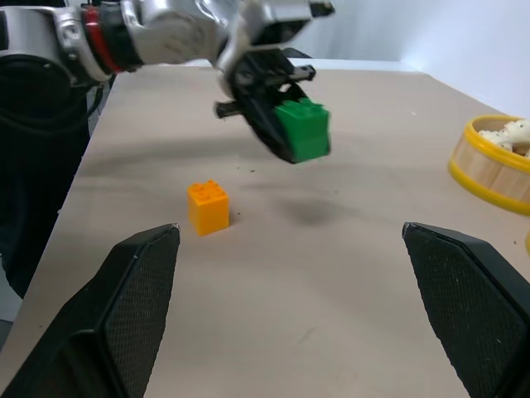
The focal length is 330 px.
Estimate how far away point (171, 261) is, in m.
0.094
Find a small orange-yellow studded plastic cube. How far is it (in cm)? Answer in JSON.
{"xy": [207, 198], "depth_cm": 29.8}
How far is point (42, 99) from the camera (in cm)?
29.2
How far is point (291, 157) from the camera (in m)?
0.281
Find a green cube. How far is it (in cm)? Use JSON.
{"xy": [304, 119], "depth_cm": 26.4}
